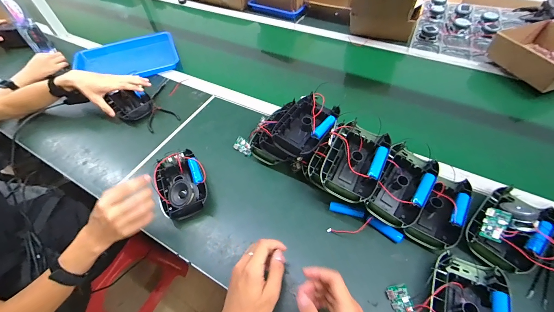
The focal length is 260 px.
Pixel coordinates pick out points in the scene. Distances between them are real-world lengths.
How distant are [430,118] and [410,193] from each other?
0.413 m

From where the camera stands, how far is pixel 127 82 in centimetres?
68.5

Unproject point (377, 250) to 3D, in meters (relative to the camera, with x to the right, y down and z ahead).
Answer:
(0.185, 0.174, 0.475)

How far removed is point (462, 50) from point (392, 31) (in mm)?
220

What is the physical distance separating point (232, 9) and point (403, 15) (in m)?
0.707

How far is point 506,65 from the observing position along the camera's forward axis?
765 millimetres

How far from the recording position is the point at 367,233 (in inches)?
19.32

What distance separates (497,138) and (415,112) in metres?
0.218

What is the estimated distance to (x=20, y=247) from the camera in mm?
600

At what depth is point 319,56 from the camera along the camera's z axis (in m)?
1.244

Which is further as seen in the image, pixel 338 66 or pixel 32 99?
pixel 338 66

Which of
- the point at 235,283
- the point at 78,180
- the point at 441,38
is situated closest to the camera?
the point at 235,283

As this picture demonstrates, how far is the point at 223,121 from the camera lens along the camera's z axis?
71.0 cm

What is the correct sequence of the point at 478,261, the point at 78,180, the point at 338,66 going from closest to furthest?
the point at 478,261
the point at 78,180
the point at 338,66

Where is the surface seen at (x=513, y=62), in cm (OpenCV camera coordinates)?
(67.0, -26.5, 73.3)

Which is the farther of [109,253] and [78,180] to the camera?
[109,253]

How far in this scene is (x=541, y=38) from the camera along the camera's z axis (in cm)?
78.7

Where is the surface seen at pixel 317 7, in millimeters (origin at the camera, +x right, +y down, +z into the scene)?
(155, -575, 1001)

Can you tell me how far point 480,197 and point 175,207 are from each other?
0.596 m

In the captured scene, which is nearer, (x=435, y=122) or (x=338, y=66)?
(x=435, y=122)

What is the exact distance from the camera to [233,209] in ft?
1.807

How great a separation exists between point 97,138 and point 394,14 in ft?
3.186

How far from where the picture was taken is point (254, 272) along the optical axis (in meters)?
0.372
